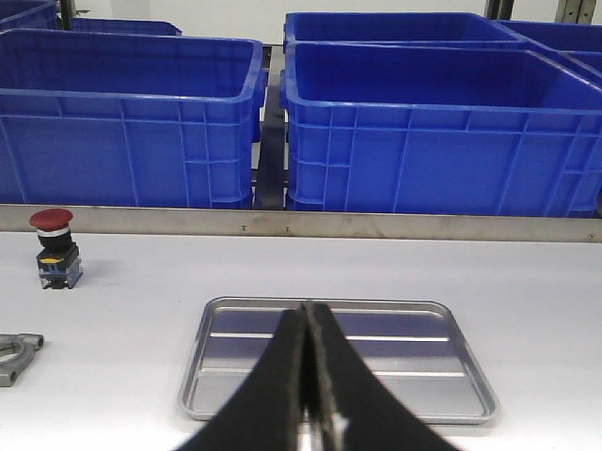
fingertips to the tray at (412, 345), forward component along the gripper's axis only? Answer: Around 9.8 inches to go.
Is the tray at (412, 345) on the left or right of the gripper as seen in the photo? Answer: Right for the tray at (412, 345).
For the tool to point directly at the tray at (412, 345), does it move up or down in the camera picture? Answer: Move down in the image.
